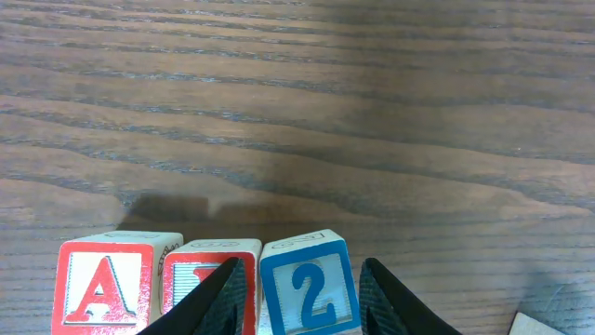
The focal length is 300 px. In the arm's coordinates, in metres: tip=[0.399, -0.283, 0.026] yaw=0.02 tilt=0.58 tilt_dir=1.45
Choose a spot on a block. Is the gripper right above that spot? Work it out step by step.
Block: at (103, 286)
Spot straight below the gripper: (296, 272)
Gap right in the picture: about -0.060 m
Gap up in the picture: about -0.004 m
Picture right, in the arm's axes = (cos(yaw), sin(yaw)) = (cos(0.02), sin(0.02)) = (1.000, 0.020)
Picture up, in the arm's axes = (-sin(yaw), cos(yaw)) = (-0.020, 1.000)
Move = gap right * picture right + gap up * picture up = -0.060 * (1.000, 0.020) + (-0.004) * (-0.020, 1.000) = (-0.060, -0.005) m
Target = tip + move = (0.399, -0.283) + (-0.060, -0.005) = (0.339, -0.288) m
Length of the move = sqrt((-0.060)^2 + (-0.005)^2) = 0.060 m
Lined up (within 0.02 m)? 0.060 >= 0.02, so no
